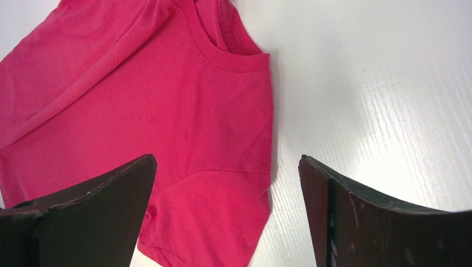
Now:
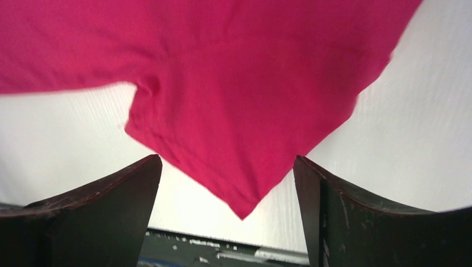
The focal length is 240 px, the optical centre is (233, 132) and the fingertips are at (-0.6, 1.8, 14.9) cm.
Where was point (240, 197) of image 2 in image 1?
out of view
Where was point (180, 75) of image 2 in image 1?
[166, 201]
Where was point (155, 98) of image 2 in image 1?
[154, 220]
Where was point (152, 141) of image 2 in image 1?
[154, 252]
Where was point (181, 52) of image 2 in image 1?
[165, 187]
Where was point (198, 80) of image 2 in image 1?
[177, 203]
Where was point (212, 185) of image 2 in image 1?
out of view
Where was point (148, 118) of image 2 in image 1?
[150, 235]
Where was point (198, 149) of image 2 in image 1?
[185, 255]
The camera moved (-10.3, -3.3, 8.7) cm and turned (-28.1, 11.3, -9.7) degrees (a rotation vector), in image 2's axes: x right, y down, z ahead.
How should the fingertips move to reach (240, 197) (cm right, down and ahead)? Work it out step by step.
In image 1: out of view, so can't triangulate
Depth by eye ≈ 24.4 cm
Right of the camera = (x - centre x) × depth / focal length = (240 - 233) × 24.4 / 240 = 0.7 cm
Down from the camera = (y - centre y) × depth / focal length = (197 - 132) × 24.4 / 240 = 6.6 cm
Offset = (right, down, depth) - fingertips = (0.7, 6.6, 24.4) - (-0.6, 1.8, 14.9) = (1.3, 4.8, 9.5) cm
If I closed now, would that point be between the fingertips? no
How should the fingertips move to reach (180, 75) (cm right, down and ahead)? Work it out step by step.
In image 1: (166, 201)
Lens distortion: small
With the camera's turn undone = (166, 201) rotated by (28.1, -11.3, 9.7) degrees = (110, 64)
Parallax in x = 110 - 180 = -70 px
Pixels from centre = 110 - 233 = -123 px
Depth = (focal length × move right - pixels from centre × move ahead) / parallax = (240 × (-10.3) - (-123) × 8.7) / (-70) = (-2472 - (-1070.1)) / (-70) = -1401.9 / (-70) = 20.0 cm
Right of the camera = (x - centre x) × depth / focal length = (180 - 233) × 20.0 / 240 = -4.4 cm
Down from the camera = (y - centre y) × depth / focal length = (75 - 132) × 20.0 / 240 = -4.8 cm
Offset = (right, down, depth) - fingertips = (-4.4, -4.8, 20.0) - (-0.6, 1.8, 14.9) = (-3.8, -6.6, 5.1) cm
If I closed now, would that point be between the fingertips? no
